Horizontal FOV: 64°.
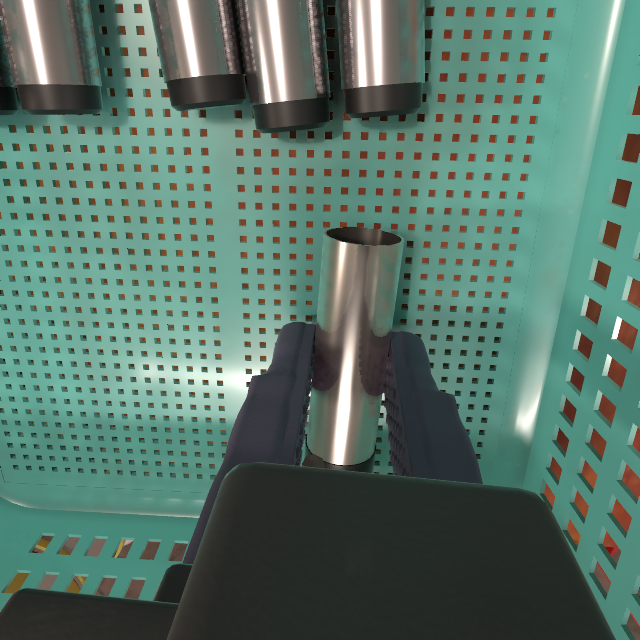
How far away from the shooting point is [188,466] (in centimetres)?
21.1

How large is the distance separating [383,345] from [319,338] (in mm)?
19

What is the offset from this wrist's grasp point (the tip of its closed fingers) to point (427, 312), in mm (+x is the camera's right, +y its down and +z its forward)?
(28, -13, 12)

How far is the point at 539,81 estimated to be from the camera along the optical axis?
0.500 feet

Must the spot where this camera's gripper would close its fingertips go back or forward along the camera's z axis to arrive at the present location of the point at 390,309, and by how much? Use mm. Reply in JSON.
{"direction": "back", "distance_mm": 23}

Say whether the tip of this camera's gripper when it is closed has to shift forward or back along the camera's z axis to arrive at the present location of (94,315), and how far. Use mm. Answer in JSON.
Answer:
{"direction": "forward", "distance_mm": 19}

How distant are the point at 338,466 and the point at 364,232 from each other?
0.072m

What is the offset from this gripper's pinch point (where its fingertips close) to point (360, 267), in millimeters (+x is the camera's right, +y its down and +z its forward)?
(1, -24, -32)

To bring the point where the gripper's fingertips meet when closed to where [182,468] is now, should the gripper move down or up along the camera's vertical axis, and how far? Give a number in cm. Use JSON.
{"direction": "down", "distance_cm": 5.1}

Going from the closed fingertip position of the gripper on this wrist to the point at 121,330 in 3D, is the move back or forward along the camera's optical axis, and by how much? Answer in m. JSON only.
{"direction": "forward", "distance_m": 0.021}

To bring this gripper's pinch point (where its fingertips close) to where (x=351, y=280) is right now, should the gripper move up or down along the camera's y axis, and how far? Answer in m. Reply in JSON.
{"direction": "up", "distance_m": 0.021}

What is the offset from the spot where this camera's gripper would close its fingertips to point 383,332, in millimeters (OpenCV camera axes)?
(8, -6, -22)

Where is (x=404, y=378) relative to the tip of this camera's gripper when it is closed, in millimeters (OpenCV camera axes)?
(12, 5, -33)

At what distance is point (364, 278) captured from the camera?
0.137 metres

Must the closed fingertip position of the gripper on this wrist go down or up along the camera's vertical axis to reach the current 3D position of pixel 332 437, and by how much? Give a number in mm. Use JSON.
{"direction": "down", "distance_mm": 26}

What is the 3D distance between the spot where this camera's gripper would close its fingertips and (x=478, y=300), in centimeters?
4.9

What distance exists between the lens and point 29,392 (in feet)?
0.662

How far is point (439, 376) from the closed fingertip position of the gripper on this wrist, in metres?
0.042

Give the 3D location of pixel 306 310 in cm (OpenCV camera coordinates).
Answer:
(-0.5, -0.3, 18.2)
